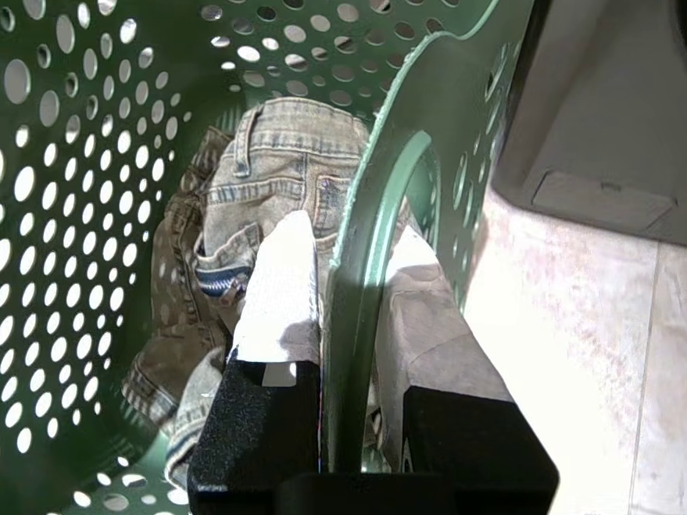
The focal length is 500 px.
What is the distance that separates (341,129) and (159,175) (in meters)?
0.126

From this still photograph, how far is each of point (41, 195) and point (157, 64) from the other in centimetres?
11.1

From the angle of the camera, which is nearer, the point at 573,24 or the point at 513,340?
the point at 573,24

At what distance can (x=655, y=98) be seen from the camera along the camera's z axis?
501mm

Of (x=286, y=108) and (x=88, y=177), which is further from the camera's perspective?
(x=286, y=108)

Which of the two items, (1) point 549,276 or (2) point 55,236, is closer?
(2) point 55,236

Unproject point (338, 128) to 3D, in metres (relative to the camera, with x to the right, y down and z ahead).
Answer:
(-0.005, -0.089, 0.345)

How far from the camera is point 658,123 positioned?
1.745 feet

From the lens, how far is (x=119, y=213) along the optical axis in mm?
284

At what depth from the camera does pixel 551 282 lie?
82.5 cm

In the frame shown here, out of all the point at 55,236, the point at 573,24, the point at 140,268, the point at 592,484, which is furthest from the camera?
the point at 592,484

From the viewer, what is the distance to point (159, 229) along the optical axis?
1.085 feet

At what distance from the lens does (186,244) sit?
0.349 m

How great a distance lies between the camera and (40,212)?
0.222 metres

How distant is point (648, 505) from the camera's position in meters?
0.714

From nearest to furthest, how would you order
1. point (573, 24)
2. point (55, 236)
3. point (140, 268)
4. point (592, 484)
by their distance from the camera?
point (55, 236) → point (140, 268) → point (573, 24) → point (592, 484)

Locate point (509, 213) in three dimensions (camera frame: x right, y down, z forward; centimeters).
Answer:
(26.4, -7.0, 83.0)

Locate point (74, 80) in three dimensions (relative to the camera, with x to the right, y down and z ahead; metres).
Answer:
(-0.129, -0.084, 0.227)

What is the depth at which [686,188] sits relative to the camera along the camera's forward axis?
2.025ft

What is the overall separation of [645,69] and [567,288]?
1.369ft

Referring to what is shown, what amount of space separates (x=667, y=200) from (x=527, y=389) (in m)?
0.321

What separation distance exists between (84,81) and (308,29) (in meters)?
0.129

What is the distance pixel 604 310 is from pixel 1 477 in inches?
31.63
